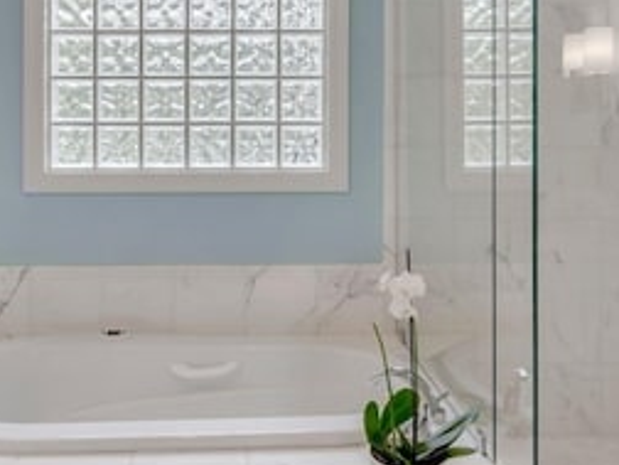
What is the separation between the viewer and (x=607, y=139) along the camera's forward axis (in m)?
2.05

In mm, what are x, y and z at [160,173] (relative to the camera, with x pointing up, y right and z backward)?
(239, -583, -2868)

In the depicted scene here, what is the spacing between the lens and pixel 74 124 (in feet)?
9.38

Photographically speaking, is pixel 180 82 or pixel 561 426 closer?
pixel 561 426

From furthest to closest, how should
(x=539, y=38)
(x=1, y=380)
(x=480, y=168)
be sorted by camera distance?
1. (x=1, y=380)
2. (x=480, y=168)
3. (x=539, y=38)

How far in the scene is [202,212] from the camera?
291 centimetres

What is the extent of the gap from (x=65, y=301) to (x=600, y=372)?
193 centimetres

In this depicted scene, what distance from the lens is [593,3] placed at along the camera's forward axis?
1983 millimetres

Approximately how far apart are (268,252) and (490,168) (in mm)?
1202

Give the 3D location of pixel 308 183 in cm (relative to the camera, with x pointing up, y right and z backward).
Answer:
(20, -1, -290)

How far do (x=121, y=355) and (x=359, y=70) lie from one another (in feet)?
4.63

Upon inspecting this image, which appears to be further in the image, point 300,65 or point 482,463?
point 300,65

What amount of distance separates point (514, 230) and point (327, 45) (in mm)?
1339

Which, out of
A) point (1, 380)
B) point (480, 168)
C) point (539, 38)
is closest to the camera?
point (539, 38)

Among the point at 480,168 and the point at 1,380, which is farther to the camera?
the point at 1,380

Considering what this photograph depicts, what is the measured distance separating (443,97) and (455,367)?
0.84 m

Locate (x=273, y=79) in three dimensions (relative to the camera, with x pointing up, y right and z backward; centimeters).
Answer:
(61, -14, -288)

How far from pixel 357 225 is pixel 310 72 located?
0.63 meters

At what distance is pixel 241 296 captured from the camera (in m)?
2.93

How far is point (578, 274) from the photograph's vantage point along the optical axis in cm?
210

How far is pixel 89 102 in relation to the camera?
2851 mm

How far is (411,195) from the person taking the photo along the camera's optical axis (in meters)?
2.78

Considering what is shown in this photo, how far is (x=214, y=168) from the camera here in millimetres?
2896
